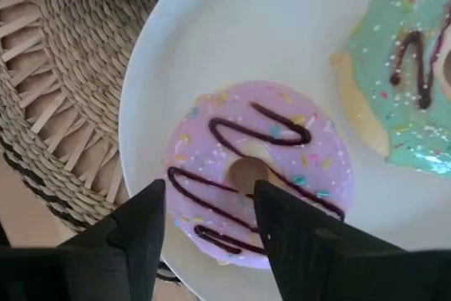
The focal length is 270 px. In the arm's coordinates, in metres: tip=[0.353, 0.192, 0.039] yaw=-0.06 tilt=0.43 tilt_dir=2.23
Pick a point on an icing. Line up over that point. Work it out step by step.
Icing: pixel (205, 188)
Where the gripper would land: (217, 192)
Offset right in the image ~ -0.006 m
Offset up in the image ~ 0.002 m
Image right, in the arm's axes = (cos(yaw), sin(yaw)) = (cos(-0.06), sin(-0.06)) = (0.998, -0.060)
Image up, in the arm's axes = (-sin(yaw), cos(yaw)) = (0.060, 0.998)
Move = offset right * image right + offset up * image up = -0.006 * (0.998, -0.060) + 0.002 * (0.060, 0.998) = (-0.006, 0.002) m
Target = tip + move = (0.353, 0.192) + (-0.006, 0.002) = (0.347, 0.194) m
Length of the move = sqrt((-0.006)**2 + 0.002**2) = 0.006 m
Lined up before the move (within 0.02 m)? 0.006 < 0.02, so yes
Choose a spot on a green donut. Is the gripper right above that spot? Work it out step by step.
Green donut: pixel (410, 79)
Where the gripper would land: (217, 192)
Offset right in the image ~ 0.068 m
Offset up in the image ~ 0.043 m
Image right, in the arm's axes = (cos(yaw), sin(yaw)) = (cos(-0.06), sin(-0.06)) = (0.998, -0.060)
Image up, in the arm's axes = (-sin(yaw), cos(yaw)) = (0.060, 0.998)
Move = offset right * image right + offset up * image up = 0.068 * (0.998, -0.060) + 0.043 * (0.060, 0.998) = (0.070, 0.039) m
Target = tip + move = (0.353, 0.192) + (0.070, 0.039) = (0.423, 0.231) m
Length of the move = sqrt(0.070**2 + 0.039**2) = 0.080 m
Lined up (within 0.02 m)? 0.080 >= 0.02, so no
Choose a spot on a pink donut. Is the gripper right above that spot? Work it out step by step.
Pink donut: pixel (260, 167)
Where the gripper would land: (217, 192)
Offset right in the image ~ 0.016 m
Offset up in the image ~ 0.011 m
Image right, in the arm's axes = (cos(yaw), sin(yaw)) = (cos(-0.06), sin(-0.06)) = (0.998, -0.060)
Image up, in the arm's axes = (-sin(yaw), cos(yaw)) = (0.060, 0.998)
Move = offset right * image right + offset up * image up = 0.016 * (0.998, -0.060) + 0.011 * (0.060, 0.998) = (0.017, 0.010) m
Target = tip + move = (0.353, 0.192) + (0.017, 0.010) = (0.370, 0.202) m
Length of the move = sqrt(0.017**2 + 0.010**2) = 0.01972 m
Lined up (within 0.02 m)? 0.01972 < 0.02, so yes
